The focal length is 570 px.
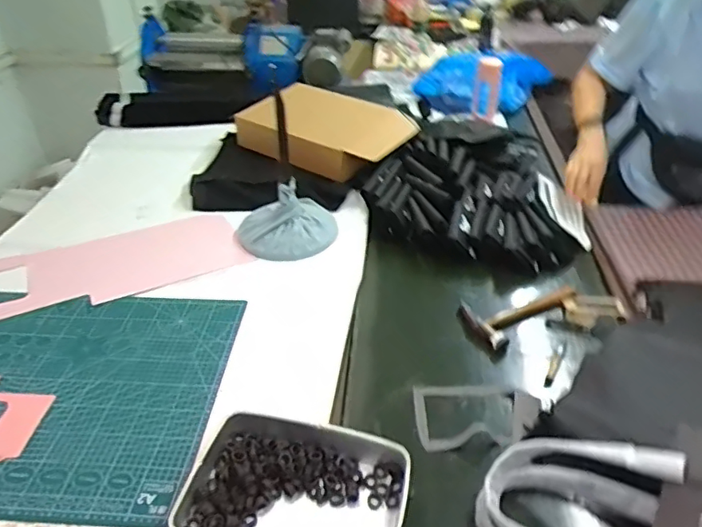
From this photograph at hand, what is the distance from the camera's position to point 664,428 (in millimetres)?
737

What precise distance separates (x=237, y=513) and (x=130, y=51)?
77.80 inches

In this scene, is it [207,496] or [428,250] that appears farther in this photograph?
[428,250]

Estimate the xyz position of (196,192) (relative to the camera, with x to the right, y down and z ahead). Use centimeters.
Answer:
(-37.1, -17.1, 137.4)

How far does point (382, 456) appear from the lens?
0.770 m

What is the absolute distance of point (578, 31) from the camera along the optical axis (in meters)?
2.505

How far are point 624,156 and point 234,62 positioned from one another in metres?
1.195

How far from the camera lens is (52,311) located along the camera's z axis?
1006 millimetres

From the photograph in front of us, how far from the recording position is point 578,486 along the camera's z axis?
29.55 inches

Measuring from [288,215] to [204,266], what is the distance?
0.656 ft

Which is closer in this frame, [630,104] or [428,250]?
[428,250]

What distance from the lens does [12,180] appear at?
212.3 cm

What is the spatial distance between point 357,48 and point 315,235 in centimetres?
175.0

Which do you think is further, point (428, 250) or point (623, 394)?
point (428, 250)

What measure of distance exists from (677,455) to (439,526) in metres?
0.297

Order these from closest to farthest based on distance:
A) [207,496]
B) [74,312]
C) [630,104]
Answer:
[207,496] → [74,312] → [630,104]

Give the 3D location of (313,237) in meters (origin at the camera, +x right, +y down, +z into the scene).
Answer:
(-0.078, -0.054, 1.197)

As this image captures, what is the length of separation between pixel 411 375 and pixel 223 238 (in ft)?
1.756

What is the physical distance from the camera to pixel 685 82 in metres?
1.219

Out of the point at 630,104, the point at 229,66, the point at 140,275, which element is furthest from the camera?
the point at 229,66

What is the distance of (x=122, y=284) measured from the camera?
116.9 centimetres

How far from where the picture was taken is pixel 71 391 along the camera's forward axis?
0.876 m

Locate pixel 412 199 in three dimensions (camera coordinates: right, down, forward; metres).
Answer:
(0.136, -0.143, 1.272)
